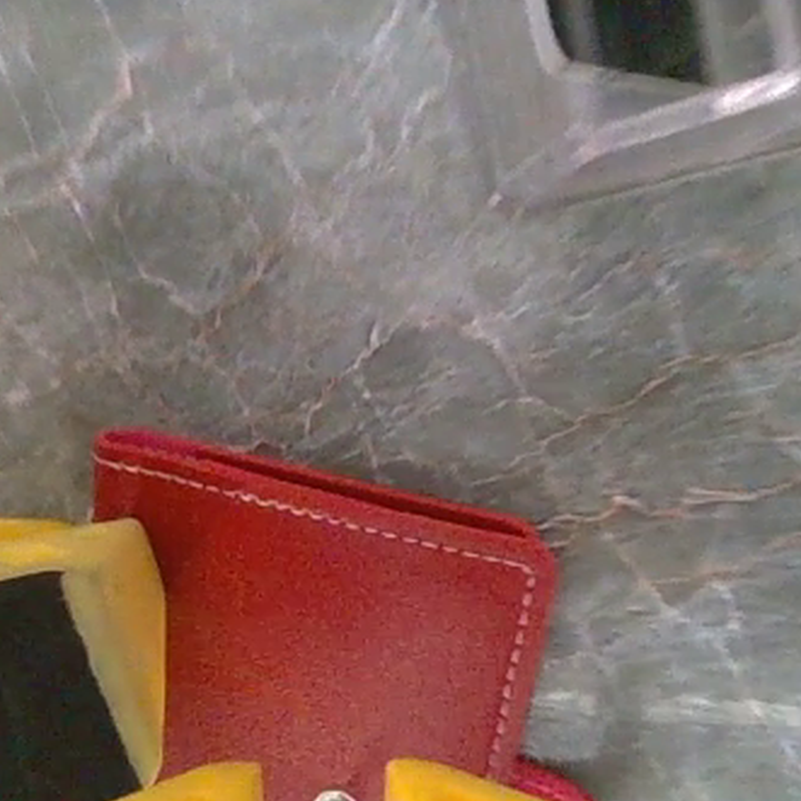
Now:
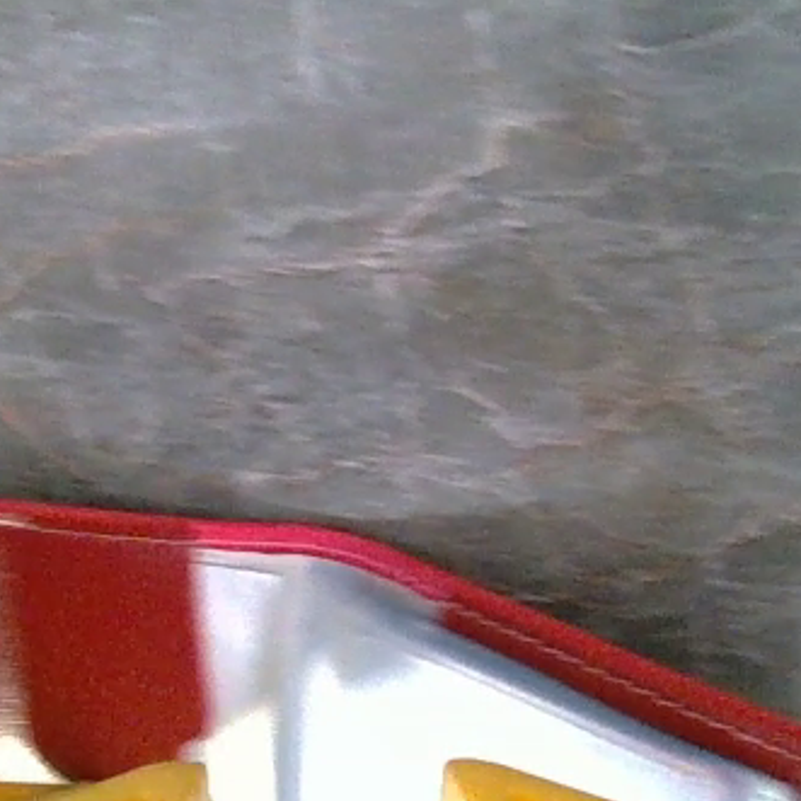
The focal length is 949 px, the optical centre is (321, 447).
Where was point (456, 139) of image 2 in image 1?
[100, 80]
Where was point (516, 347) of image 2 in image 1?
[175, 231]
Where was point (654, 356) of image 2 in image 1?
[270, 212]
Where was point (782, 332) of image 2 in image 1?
[350, 167]
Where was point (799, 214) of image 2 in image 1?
[334, 72]
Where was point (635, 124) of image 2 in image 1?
[211, 37]
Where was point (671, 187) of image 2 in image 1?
[246, 76]
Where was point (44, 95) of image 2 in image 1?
out of view
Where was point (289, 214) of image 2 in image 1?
[3, 168]
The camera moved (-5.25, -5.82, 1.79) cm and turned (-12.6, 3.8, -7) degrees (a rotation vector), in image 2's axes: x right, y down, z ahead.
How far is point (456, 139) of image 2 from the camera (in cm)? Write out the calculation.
Match in image 1: (100, 80)
Lens distortion: small
Corrected for the turn = (100, 80) rotated by (12.6, -3.8, 7) degrees = (67, -230)
Parallax in x = 67 − 456 = -389 px
Pixels from centre = 67 − 321 = -254 px
Depth = (focal length × move right − pixels from centre × move ahead) / parallax = (949 × (-5.25) − (-254) × 1.79) / (-389) = (-4982.25 − (-454.66)) / (-389) = -4527.59 / (-389) = 11.6 cm
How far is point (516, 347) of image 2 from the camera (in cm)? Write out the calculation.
Match in image 1: (175, 231)
Lens distortion: small
Corrected for the turn = (175, 231) rotated by (12.6, -3.8, 7) degrees = (139, -30)
Parallax in x = 139 − 516 = -377 px
Pixels from centre = 139 − 321 = -182 px
Depth = (focal length × move right − pixels from centre × move ahead) / parallax = (949 × (-5.25) − (-182) × 1.79) / (-377) = (-4982.25 − (-325.78)) / (-377) = -4656.47 / (-377) = 12.4 cm
